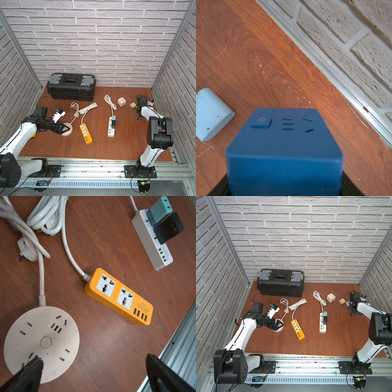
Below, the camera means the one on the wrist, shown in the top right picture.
end effector lateral offset to the pale blue plug at (205, 114):
9 centimeters left.
end effector to the pale blue plug at (205, 114) axial:
4 centimeters.
